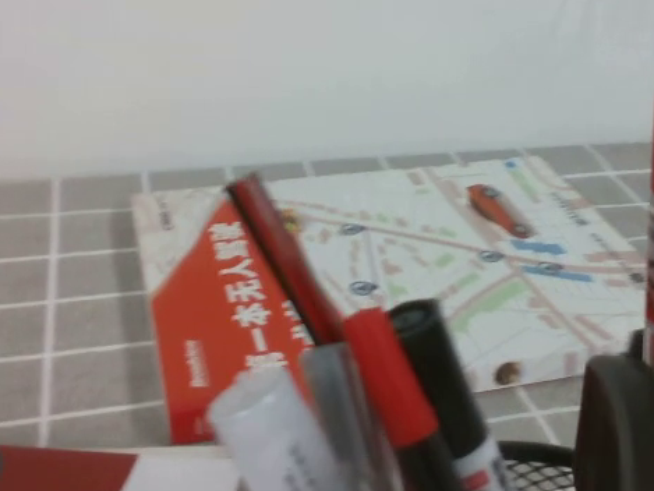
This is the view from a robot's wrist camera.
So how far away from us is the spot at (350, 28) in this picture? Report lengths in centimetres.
It's 50 cm away.

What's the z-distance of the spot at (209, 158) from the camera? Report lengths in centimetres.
Somewhere near 53 cm.

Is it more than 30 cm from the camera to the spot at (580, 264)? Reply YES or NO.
YES.

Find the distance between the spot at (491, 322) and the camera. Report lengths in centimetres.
About 37 cm from the camera.

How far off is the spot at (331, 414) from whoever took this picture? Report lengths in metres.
Around 0.16 m.

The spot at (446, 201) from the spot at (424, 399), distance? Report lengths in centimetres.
Around 31 cm, point to point.

